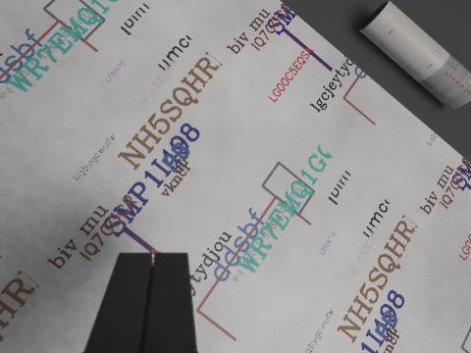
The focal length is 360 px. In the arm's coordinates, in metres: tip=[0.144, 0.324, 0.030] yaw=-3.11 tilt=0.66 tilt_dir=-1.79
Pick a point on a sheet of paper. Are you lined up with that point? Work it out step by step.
Sheet of paper: at (173, 163)
Going straight down, the gripper lands at: (142, 262)
Error right in the picture ≈ 0.012 m
Error up in the picture ≈ 0.044 m
Picture right, in the arm's axes = (cos(yaw), sin(yaw)) = (cos(-3.11), sin(-3.11)) = (-1.000, -0.032)
Picture up, in the arm's axes = (-sin(yaw), cos(yaw)) = (0.032, -1.000)
Move = error right × picture right + error up × picture up = 0.012 × (-1.000, -0.032) + 0.044 × (0.032, -1.000) = (-0.011, -0.044) m
Target = tip + move = (0.144, 0.324) + (-0.011, -0.044) = (0.133, 0.280) m
Distance to move = √((-0.011)² + (-0.044)²) = 0.045 m
Lined up (within 0.02 m)? 0.045 ≥ 0.02, so no
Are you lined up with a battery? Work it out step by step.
Battery: at (421, 56)
Going straight down, the gripper lands at: (142, 262)
Error right in the picture ≈ 0.135 m
Error up in the picture ≈ 0.101 m
Picture right, in the arm's axes = (cos(yaw), sin(yaw)) = (cos(-3.11), sin(-3.11)) = (-1.000, -0.032)
Picture up, in the arm's axes = (-sin(yaw), cos(yaw)) = (0.032, -1.000)
Move = error right × picture right + error up × picture up = 0.135 × (-1.000, -0.032) + 0.101 × (0.032, -1.000) = (-0.132, -0.105) m
Target = tip + move = (0.144, 0.324) + (-0.132, -0.105) = (0.012, 0.219) m
Distance to move = √((-0.132)² + (-0.105)²) = 0.169 m
Lined up (within 0.02 m)? 0.169 ≥ 0.02, so no
